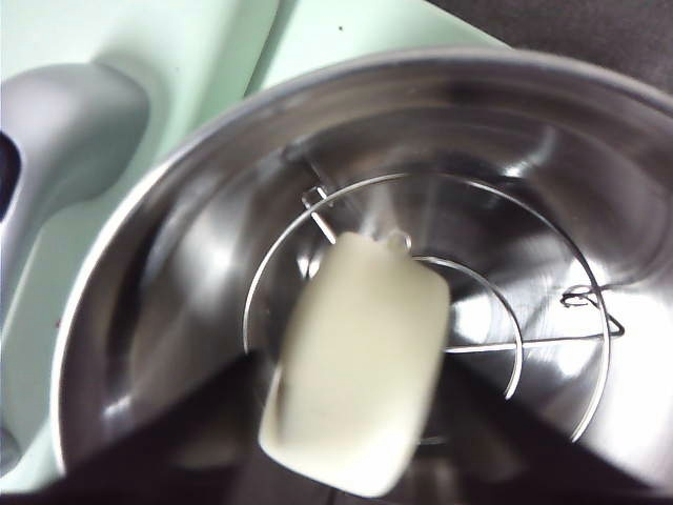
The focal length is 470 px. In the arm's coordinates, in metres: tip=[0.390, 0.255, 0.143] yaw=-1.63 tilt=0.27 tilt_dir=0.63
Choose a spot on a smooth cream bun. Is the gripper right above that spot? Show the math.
Smooth cream bun: at (358, 347)
Going straight down, the gripper lands at: (348, 365)
Gap right in the image ≈ 0.005 m
Gap up in the image ≈ 0.013 m
Image right, in the arm's axes = (cos(yaw), sin(yaw)) = (cos(-1.63), sin(-1.63)) = (-0.059, -0.998)
Image up, in the arm's axes = (-sin(yaw), cos(yaw)) = (0.998, -0.059)
Move = gap right × image right + gap up × image up = 0.005 × (-0.059, -0.998) + 0.013 × (0.998, -0.059) = (0.013, -0.006) m
New position = tip + move = (0.390, 0.255) + (0.013, -0.006) = (0.403, 0.249) m
Distance to move = √(0.013² + (-0.006)²) = 0.014 m
Lined up (within 0.02 m)? 0.014 < 0.02, so yes
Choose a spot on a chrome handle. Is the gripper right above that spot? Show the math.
Chrome handle: at (63, 137)
Going straight down, the gripper lands at: (348, 365)
Gap right in the image ≈ -0.064 m
Gap up in the image ≈ 0.055 m
Image right, in the arm's axes = (cos(yaw), sin(yaw)) = (cos(-1.63), sin(-1.63)) = (-0.059, -0.998)
Image up, in the arm's axes = (-sin(yaw), cos(yaw)) = (0.998, -0.059)
Move = gap right × image right + gap up × image up = -0.064 × (-0.059, -0.998) + 0.055 × (0.998, -0.059) = (0.059, 0.061) m
New position = tip + move = (0.390, 0.255) + (0.059, 0.061) = (0.449, 0.316) m
Distance to move = √(0.059² + 0.061²) = 0.085 m
Lined up (within 0.02 m)? 0.085 ≥ 0.02, so no
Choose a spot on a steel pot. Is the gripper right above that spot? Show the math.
Steel pot: at (158, 231)
Going straight down, the gripper lands at: (348, 365)
Gap right in the image ≈ -0.038 m
Gap up in the image ≈ 0.036 m
Image right, in the arm's axes = (cos(yaw), sin(yaw)) = (cos(-1.63), sin(-1.63)) = (-0.059, -0.998)
Image up, in the arm's axes = (-sin(yaw), cos(yaw)) = (0.998, -0.059)
Move = gap right × image right + gap up × image up = -0.038 × (-0.059, -0.998) + 0.036 × (0.998, -0.059) = (0.038, 0.036) m
New position = tip + move = (0.390, 0.255) + (0.038, 0.036) = (0.428, 0.291) m
Distance to move = √(0.038² + 0.036²) = 0.052 m
Lined up (within 0.02 m)? 0.052 ≥ 0.02, so no
